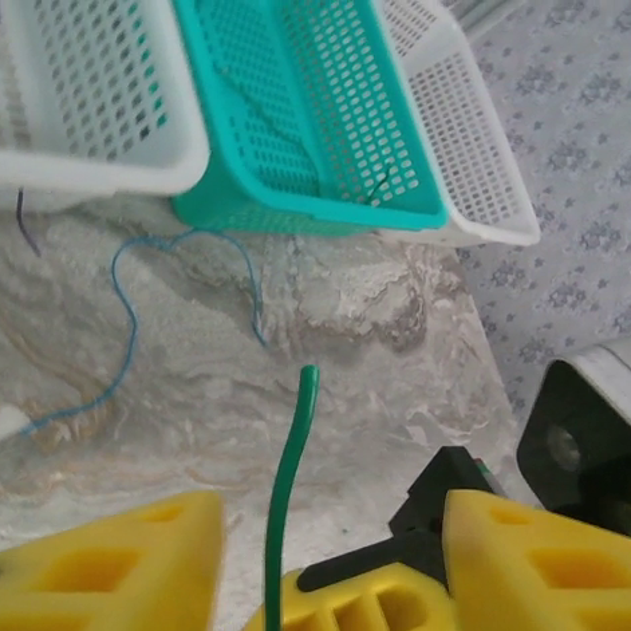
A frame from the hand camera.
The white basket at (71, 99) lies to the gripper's left.
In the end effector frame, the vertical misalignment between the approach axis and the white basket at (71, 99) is 0.057 metres up.
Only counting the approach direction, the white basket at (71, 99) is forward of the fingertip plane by 0.280 metres.
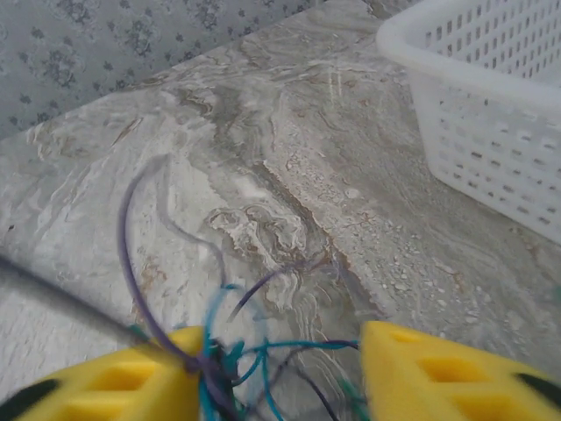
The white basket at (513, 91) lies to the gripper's right.
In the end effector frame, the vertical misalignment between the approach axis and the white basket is 0.058 metres up.
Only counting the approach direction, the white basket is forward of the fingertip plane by 0.069 metres.
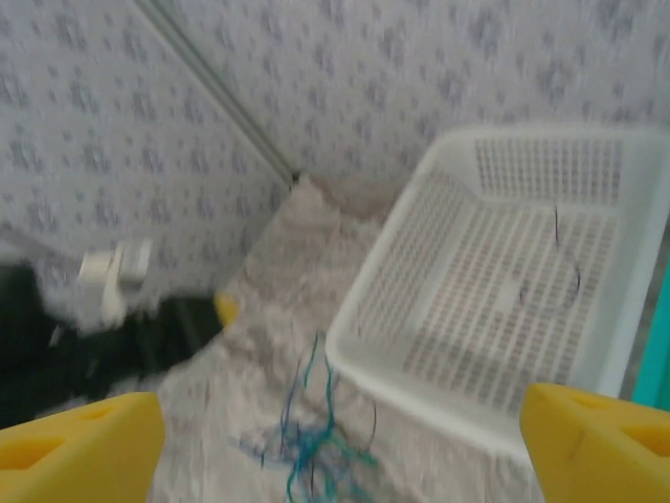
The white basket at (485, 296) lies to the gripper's right.
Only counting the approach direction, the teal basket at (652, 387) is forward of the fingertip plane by 0.149 metres.
